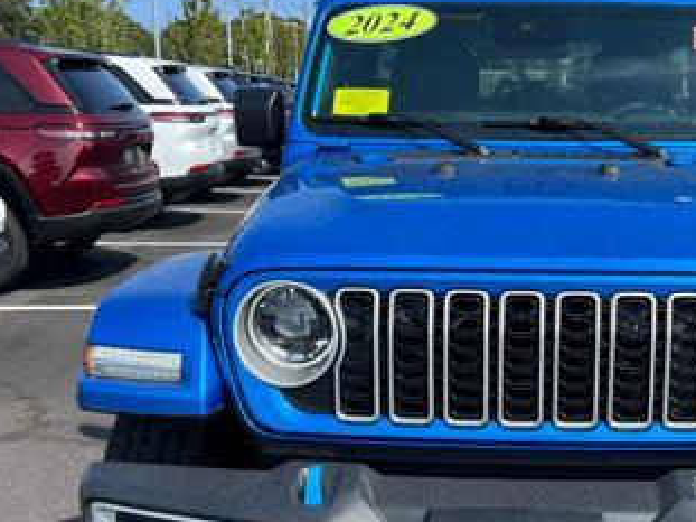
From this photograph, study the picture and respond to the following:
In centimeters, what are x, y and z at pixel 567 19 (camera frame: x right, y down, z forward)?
(78, -85, 375)

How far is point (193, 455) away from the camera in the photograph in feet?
8.56

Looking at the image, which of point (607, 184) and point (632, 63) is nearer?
point (607, 184)

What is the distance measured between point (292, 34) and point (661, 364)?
81.3 meters

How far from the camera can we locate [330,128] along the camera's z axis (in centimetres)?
371

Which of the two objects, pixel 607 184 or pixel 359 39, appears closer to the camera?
pixel 607 184

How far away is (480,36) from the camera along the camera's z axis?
12.3ft

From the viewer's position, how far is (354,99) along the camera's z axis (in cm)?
375

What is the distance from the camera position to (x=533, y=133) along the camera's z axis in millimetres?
3494

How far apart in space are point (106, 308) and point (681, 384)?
4.53ft

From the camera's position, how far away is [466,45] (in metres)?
3.72

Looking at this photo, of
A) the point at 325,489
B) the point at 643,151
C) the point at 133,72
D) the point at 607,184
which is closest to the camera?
the point at 325,489

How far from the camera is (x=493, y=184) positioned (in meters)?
2.78

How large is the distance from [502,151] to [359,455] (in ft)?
4.43

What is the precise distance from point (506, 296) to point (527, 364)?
0.53ft

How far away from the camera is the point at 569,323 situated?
2.27 meters

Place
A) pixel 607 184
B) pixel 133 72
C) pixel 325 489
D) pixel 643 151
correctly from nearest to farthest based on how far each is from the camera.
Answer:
1. pixel 325 489
2. pixel 607 184
3. pixel 643 151
4. pixel 133 72

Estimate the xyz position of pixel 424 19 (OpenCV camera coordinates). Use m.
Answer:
(0.27, -0.85, 3.81)

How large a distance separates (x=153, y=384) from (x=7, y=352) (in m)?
4.77

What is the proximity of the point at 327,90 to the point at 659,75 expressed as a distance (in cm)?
115

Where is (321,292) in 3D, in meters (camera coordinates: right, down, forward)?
(-0.06, 0.07, 2.36)

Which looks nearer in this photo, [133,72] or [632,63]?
[632,63]

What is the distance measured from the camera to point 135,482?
92.4 inches
